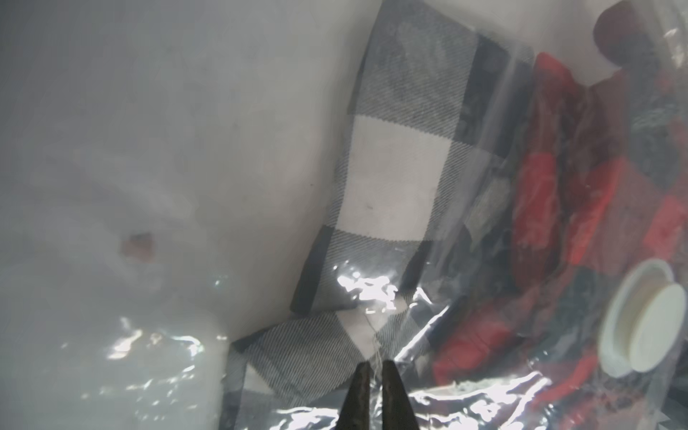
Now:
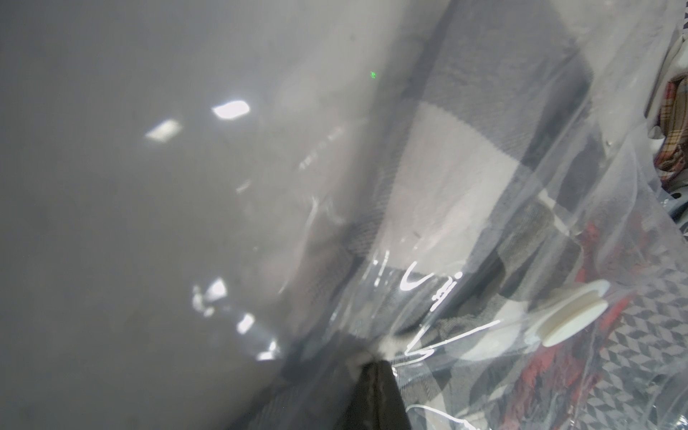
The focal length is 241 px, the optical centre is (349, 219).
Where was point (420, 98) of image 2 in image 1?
moved
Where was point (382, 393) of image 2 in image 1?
on the gripper
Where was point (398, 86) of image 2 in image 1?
moved
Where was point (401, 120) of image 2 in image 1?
moved
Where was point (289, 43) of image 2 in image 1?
out of view
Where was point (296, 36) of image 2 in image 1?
out of view
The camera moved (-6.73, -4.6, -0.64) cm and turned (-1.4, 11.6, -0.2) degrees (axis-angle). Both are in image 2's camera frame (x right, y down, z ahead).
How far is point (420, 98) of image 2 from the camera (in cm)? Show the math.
Match in image 1: it moved, so can't triangulate
Estimated depth ≈ 6.2 cm
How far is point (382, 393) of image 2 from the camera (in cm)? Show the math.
Match in image 1: it moves with the camera, so can't triangulate
Estimated depth ≈ 7.2 cm
